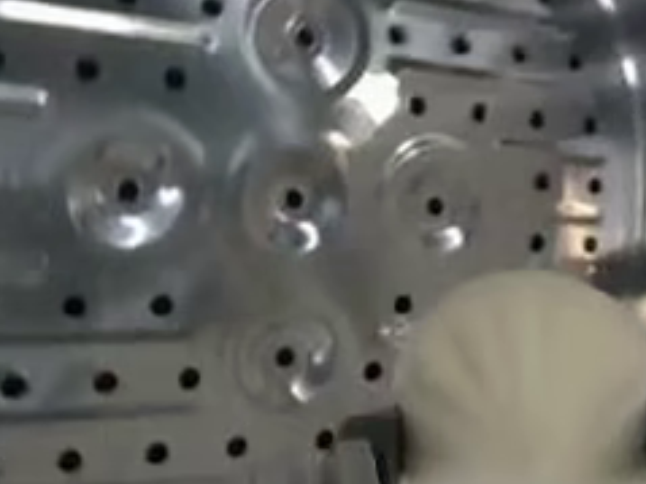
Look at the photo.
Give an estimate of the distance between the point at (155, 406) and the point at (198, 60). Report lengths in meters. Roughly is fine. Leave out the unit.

0.11

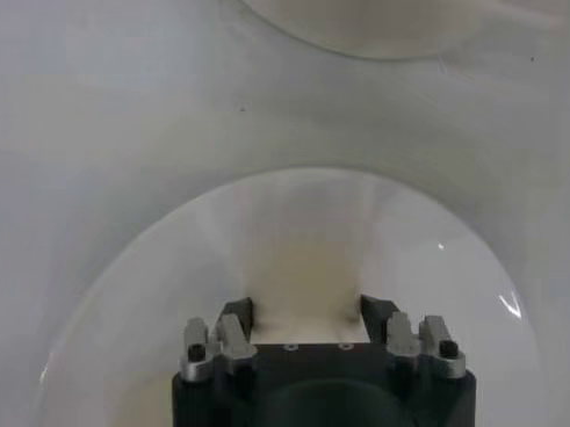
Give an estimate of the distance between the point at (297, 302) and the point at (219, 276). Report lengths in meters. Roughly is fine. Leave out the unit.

0.05

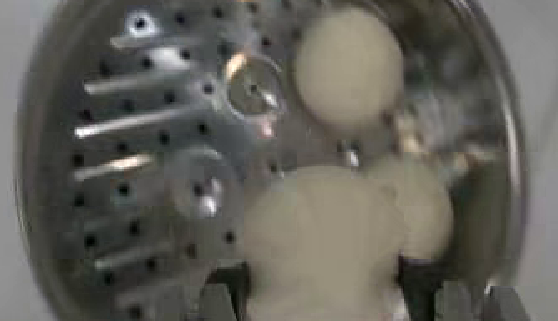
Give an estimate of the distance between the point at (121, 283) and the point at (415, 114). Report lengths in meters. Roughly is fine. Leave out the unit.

0.22

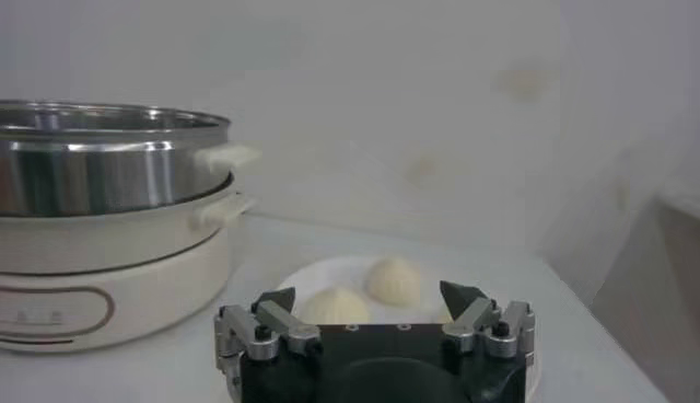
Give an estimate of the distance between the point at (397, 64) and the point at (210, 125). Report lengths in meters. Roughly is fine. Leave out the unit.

0.35

